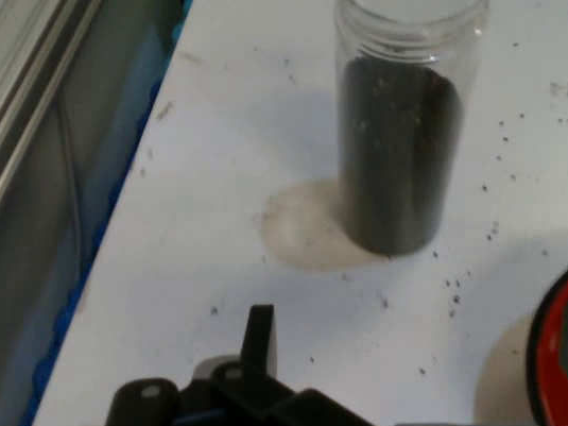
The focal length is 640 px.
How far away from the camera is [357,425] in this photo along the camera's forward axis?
0.354ft

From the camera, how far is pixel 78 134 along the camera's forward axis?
766 mm

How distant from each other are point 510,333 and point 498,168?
11.6 cm

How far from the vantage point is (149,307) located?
39.0 centimetres

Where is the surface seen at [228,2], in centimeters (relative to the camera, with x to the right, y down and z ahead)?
(-4.6, -17.4, 53.4)

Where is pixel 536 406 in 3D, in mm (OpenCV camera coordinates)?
(112, 86, 284)

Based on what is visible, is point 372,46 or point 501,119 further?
point 501,119

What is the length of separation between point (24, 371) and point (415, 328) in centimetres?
46.4

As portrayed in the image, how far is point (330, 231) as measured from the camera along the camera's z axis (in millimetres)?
408

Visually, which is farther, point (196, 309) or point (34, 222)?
point (34, 222)

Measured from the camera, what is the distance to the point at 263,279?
394 millimetres

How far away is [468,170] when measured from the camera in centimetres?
42.5

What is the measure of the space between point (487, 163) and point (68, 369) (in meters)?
0.292

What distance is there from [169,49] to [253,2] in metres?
0.525

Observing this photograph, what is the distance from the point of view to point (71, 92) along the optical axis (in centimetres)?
74.3

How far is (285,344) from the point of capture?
370 millimetres

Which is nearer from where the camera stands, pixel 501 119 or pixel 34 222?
pixel 501 119

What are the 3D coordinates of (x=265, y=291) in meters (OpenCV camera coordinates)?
(-0.011, 0.048, 0.389)

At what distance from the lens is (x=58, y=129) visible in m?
0.718

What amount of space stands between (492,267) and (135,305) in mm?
216

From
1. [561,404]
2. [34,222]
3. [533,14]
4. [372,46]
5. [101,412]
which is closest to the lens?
[372,46]

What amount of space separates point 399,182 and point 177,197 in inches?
6.57

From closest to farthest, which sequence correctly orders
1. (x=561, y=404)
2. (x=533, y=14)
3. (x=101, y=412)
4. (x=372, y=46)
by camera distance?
1. (x=372, y=46)
2. (x=561, y=404)
3. (x=101, y=412)
4. (x=533, y=14)
